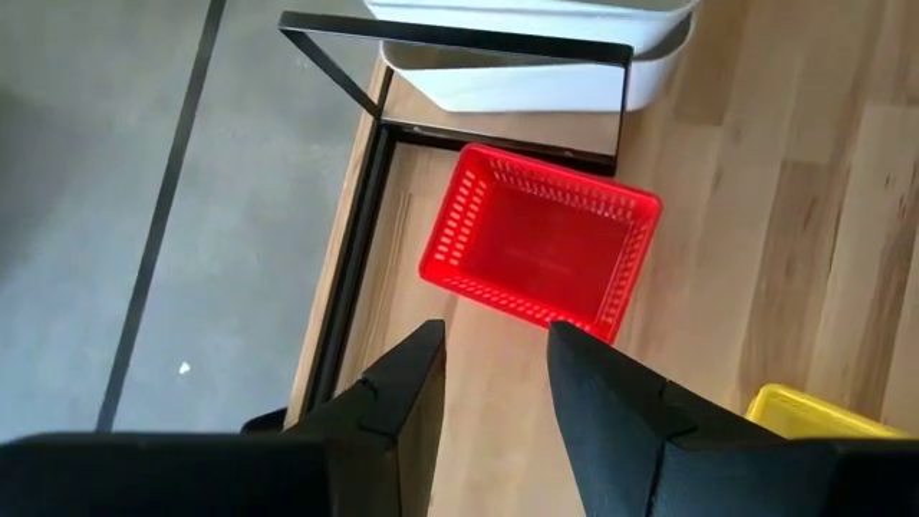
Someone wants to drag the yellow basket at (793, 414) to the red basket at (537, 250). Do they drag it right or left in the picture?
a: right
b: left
b
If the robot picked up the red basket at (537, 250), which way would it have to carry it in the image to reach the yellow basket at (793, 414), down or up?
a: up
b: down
b
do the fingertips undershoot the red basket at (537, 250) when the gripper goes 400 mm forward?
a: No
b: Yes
a
